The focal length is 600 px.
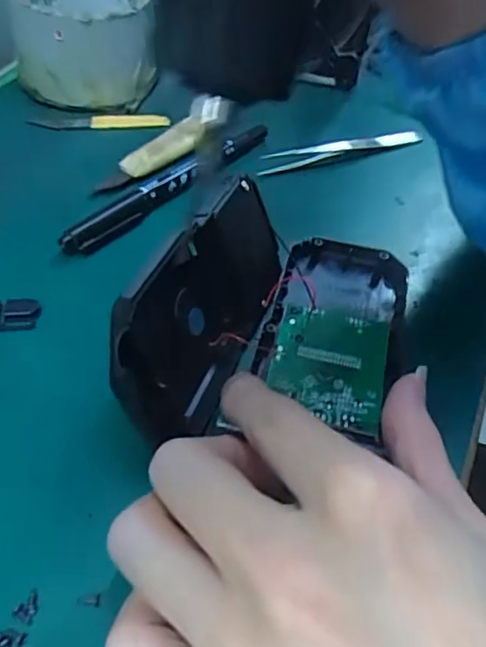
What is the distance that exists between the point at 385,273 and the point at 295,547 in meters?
0.17

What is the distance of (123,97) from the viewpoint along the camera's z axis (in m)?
0.35

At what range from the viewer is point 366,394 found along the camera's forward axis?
8.81 inches

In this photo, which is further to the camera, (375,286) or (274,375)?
(375,286)

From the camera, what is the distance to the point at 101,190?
12.02 inches

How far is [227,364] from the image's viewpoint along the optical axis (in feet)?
0.78

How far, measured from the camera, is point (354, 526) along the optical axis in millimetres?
132

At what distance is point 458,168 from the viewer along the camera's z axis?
0.20 meters

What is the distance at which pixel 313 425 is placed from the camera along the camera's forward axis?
17.4cm

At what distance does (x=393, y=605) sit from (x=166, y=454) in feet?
0.24

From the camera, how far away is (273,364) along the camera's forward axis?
0.23 m

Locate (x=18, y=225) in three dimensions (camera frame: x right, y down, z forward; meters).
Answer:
(-0.107, -0.047, 0.287)

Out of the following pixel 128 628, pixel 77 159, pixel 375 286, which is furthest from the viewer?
pixel 77 159

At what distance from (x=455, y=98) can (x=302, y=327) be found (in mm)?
104

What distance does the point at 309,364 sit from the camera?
0.23 m

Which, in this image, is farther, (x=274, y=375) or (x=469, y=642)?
(x=274, y=375)

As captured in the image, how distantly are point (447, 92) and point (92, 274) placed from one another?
0.553 feet

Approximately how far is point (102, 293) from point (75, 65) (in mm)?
142

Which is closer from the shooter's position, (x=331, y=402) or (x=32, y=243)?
(x=331, y=402)

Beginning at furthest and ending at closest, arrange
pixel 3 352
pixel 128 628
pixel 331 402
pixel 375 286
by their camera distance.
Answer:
1. pixel 375 286
2. pixel 3 352
3. pixel 331 402
4. pixel 128 628

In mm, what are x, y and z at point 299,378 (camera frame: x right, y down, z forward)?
(22, 21, 227)

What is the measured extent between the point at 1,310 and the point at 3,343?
15 millimetres

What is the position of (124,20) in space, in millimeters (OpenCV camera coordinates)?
(-62, -160, 321)
